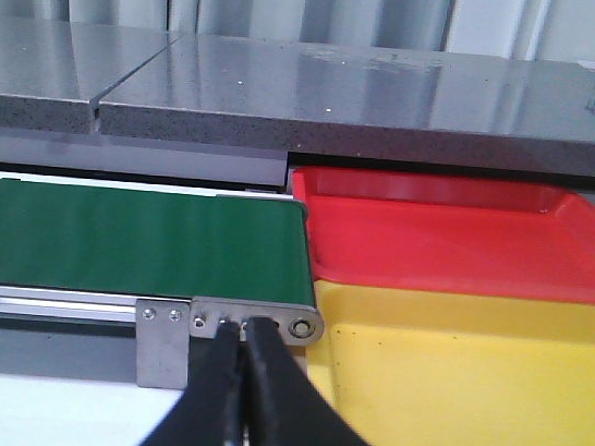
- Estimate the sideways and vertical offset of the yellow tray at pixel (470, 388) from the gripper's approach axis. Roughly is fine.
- right: 15 centimeters and down: 16 centimeters
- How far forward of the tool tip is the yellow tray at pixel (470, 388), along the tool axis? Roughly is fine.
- 20 centimeters
